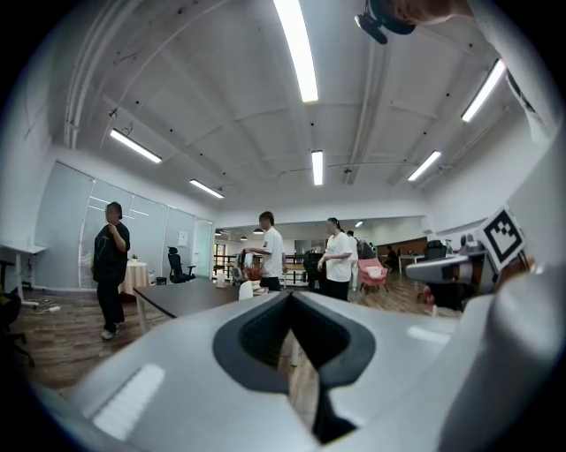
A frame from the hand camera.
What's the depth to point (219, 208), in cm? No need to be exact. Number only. 518
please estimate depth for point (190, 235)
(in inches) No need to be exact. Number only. 152
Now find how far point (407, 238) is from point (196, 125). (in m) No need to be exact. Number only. 7.53
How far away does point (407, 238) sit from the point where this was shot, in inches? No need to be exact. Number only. 166
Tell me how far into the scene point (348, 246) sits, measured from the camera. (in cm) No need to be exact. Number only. 168
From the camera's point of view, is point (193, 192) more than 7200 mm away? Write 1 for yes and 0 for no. 0
